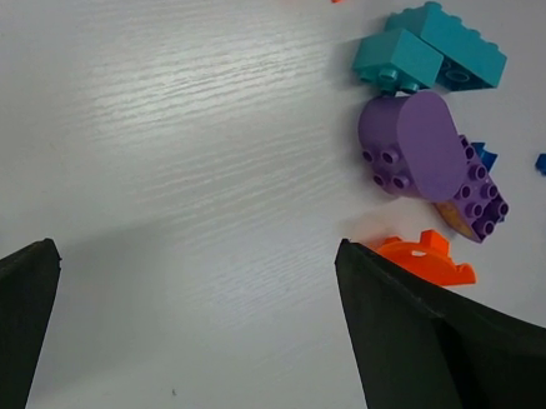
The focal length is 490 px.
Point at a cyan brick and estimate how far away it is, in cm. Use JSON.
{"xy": [475, 61], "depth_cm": 26.5}
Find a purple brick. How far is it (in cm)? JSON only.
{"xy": [414, 154], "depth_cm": 25.7}
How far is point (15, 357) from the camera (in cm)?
11.9
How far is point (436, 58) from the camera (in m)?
0.254
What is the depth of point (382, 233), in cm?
29.3
